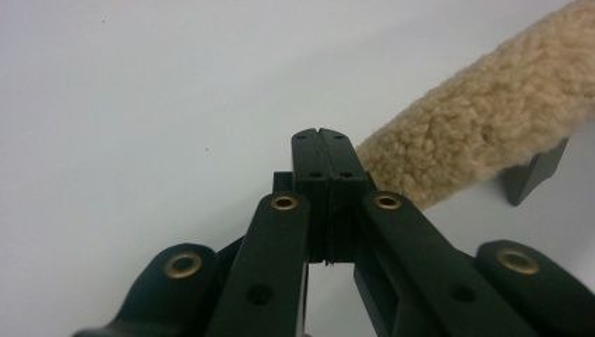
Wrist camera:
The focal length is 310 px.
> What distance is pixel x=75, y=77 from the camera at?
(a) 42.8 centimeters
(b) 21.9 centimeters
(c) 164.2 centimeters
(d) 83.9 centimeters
b
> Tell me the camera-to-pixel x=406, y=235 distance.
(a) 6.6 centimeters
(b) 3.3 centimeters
a
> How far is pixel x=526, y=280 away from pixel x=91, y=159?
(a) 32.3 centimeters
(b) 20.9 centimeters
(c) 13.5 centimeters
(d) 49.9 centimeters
b
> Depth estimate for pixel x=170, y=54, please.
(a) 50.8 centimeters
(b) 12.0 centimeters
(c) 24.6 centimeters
c
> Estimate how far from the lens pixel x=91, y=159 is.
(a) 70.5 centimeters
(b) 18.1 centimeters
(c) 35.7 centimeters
b
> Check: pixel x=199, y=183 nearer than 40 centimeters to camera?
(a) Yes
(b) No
a
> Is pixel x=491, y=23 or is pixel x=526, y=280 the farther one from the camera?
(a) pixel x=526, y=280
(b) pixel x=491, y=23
b
